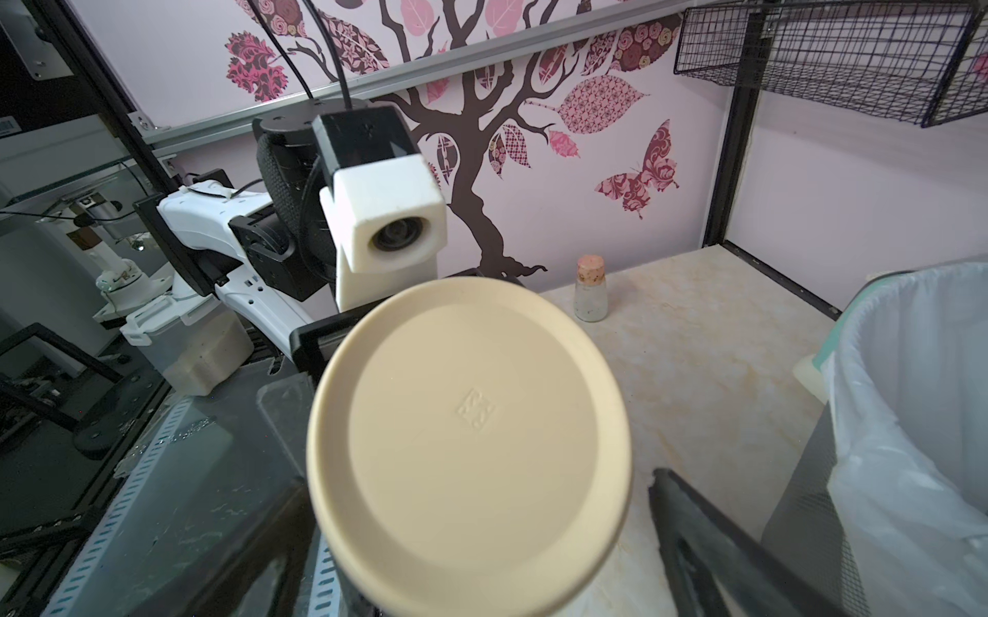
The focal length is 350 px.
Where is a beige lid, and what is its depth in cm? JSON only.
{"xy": [420, 395], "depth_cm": 9.5}
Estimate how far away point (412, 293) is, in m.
0.113
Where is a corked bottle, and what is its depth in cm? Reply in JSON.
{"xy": [592, 284], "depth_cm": 62.6}
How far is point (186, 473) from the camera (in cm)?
57.7
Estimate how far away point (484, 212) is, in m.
0.709
